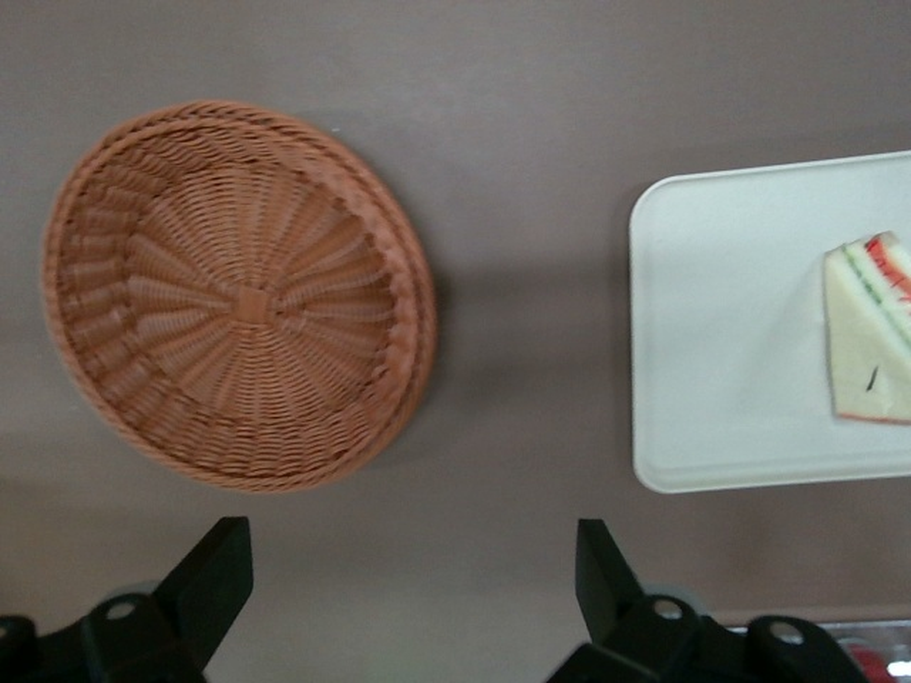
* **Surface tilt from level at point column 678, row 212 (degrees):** 1
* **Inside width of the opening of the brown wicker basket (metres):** 0.273
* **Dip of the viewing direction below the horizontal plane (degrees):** 73
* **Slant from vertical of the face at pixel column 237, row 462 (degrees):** 34
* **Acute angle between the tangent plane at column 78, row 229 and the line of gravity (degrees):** 29
